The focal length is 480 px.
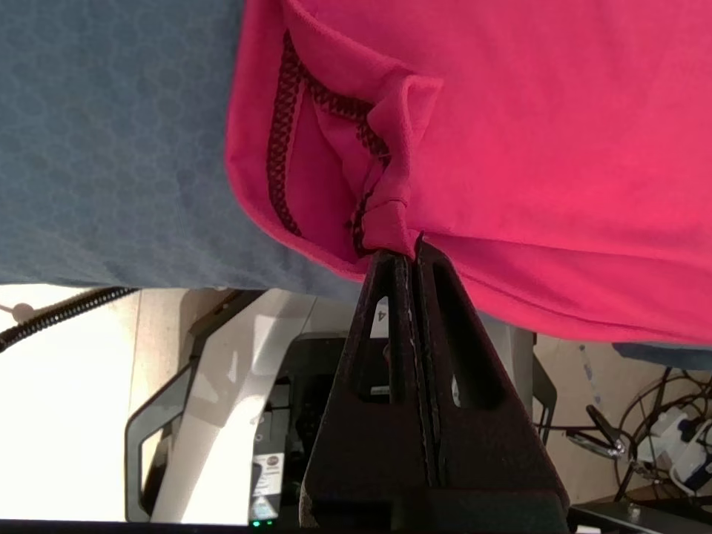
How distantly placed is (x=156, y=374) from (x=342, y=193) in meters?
0.677

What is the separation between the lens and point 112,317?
2.283ft

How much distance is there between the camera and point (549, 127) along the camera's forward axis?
0.594 ft

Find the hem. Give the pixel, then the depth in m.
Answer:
(383, 219), 0.138 m

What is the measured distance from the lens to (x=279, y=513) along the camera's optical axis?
639 mm

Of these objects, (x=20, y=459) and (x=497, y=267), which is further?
(x=20, y=459)

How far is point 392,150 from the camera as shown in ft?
0.457

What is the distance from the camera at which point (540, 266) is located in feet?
0.645

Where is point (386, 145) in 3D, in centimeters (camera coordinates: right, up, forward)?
(0.9, 3.6, 14.5)

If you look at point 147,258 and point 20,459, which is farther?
point 20,459

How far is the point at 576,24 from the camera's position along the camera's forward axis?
0.171m

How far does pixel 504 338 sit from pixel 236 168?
1.799 ft

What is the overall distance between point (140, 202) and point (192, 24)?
60 millimetres

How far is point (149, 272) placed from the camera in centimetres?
20.9

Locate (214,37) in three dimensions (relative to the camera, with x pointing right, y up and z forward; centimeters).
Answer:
(-4.1, 6.7, 14.2)

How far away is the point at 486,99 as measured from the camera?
0.556 feet

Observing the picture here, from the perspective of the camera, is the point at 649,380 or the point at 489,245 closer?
the point at 489,245

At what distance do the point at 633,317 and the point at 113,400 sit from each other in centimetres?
73.0
